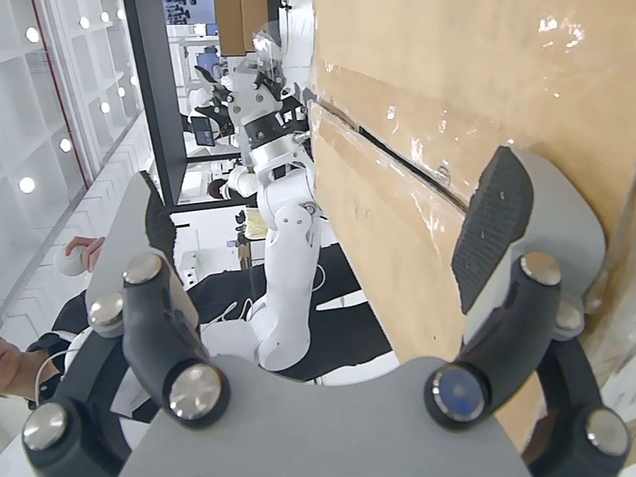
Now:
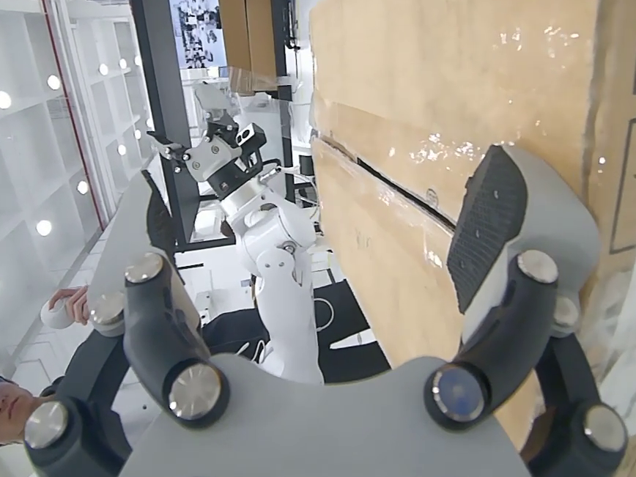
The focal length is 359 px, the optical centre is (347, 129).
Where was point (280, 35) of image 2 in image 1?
out of view
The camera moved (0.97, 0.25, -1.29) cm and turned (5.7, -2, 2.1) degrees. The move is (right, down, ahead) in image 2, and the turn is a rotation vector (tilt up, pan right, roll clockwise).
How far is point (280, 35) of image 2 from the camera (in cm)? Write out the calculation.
Same point in image 1: out of view, so can't triangulate
Estimated depth ~ 85.2 cm
